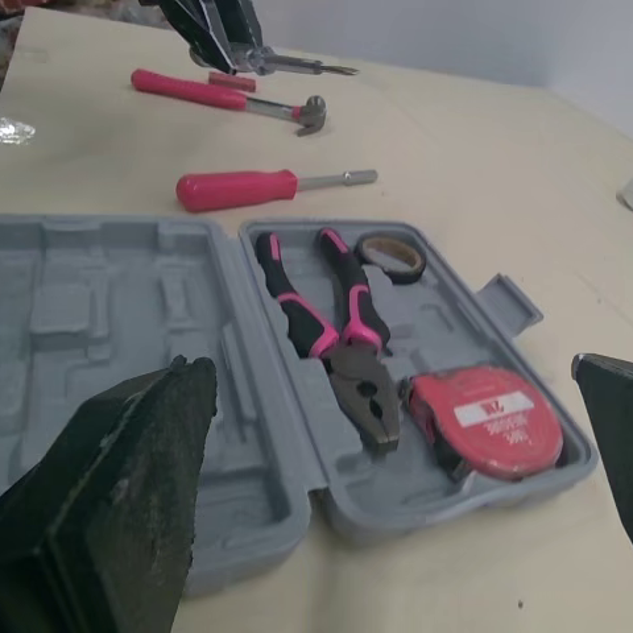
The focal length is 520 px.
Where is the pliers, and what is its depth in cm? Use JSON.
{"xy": [360, 381], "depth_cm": 22.4}
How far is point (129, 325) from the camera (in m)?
0.23
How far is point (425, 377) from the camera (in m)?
0.23
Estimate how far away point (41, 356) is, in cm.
20.0
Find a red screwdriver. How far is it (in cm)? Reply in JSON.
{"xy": [202, 191], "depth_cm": 32.6}
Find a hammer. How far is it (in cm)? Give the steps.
Location: (311, 115)
Opposite edges: (134, 89), (324, 118)
Apparent span = √((324 - 134)² + (118 - 89)²) = 192 px
Actual span ≈ 17.6 cm
Distance from the camera = focal length · actual span / apparent span = 520 · 17.6 / 192 = 47.7 cm
